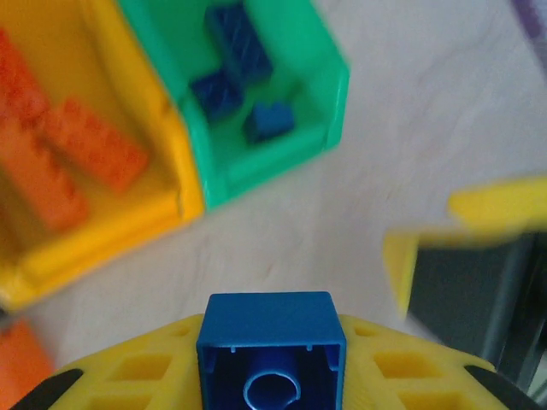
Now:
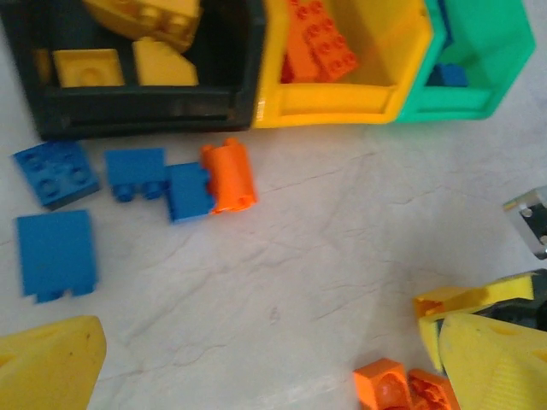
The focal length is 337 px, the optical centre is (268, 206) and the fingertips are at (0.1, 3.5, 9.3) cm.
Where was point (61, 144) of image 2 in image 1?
out of view
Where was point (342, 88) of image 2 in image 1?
[112, 221]
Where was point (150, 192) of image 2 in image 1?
out of view
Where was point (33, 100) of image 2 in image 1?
out of view
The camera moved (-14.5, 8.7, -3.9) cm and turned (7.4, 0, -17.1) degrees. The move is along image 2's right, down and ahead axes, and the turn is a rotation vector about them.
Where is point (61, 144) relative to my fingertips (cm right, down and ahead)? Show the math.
In image 1: out of view, so can't triangulate
Depth ≈ 18.0 cm
Right of the camera = (x - centre x) · depth / focal length = (61 - 268) · 18.0 / 337 = -11.1 cm
Down from the camera = (y - centre y) · depth / focal length = (144 - 206) · 18.0 / 337 = -3.3 cm
Offset = (right, down, depth) - fingertips = (-11.1, -3.3, 18.0) - (0.1, 3.5, 9.3) = (-11.2, -6.8, 8.7) cm
Would the fingertips close on that exact spot? no
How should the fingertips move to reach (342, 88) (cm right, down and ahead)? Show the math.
In image 1: (112, 221)
Lens distortion: small
Corrected for the turn = (112, 221) rotated by (-7.4, 0, 17.1) degrees = (107, 217)
Parallax in x = 107 - 342 = -235 px
Pixels from centre = 107 - 268 = -161 px
Depth = (focal length · move right - pixels from centre · move ahead) / parallax = (337 · (-14.5) - (-161) · (-3.9)) / (-235) = (-4886.5 - 627.9) / (-235) = -5514.4 / (-235) = 23.5 cm
Right of the camera = (x - centre x) · depth / focal length = (342 - 268) · 23.5 / 337 = 5.2 cm
Down from the camera = (y - centre y) · depth / focal length = (88 - 206) · 23.5 / 337 = -8.2 cm
Offset = (right, down, depth) - fingertips = (5.2, -8.2, 23.5) - (0.1, 3.5, 9.3) = (5.1, -11.7, 14.2) cm
Would the fingertips close on that exact spot? no
